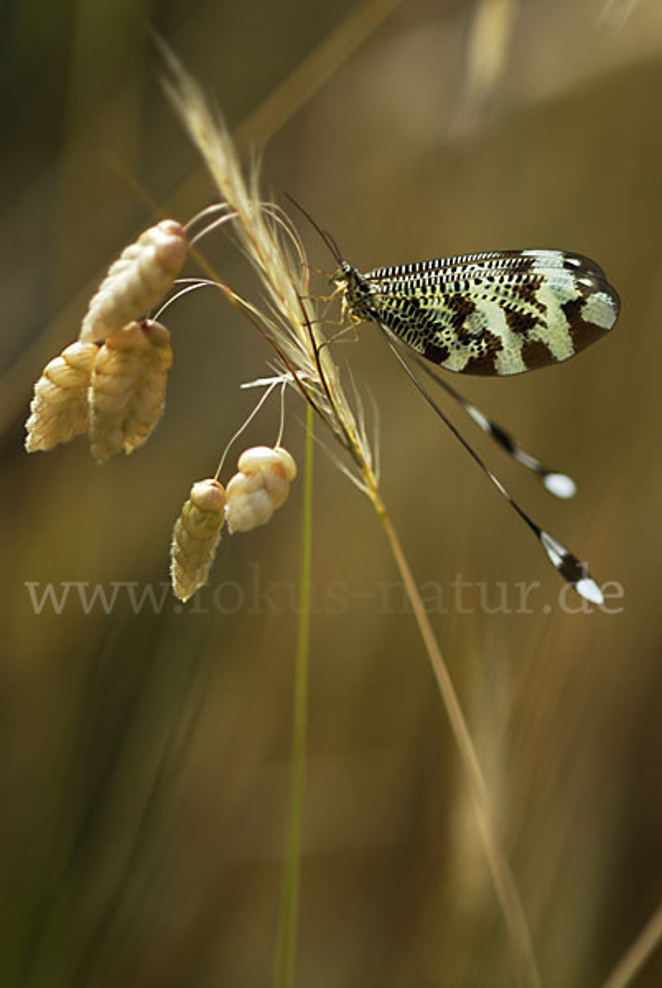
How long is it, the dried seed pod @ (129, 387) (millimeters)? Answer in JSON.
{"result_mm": 14}
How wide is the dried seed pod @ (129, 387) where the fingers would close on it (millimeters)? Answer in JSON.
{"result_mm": 7}
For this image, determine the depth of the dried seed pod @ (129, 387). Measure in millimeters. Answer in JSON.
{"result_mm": 127}
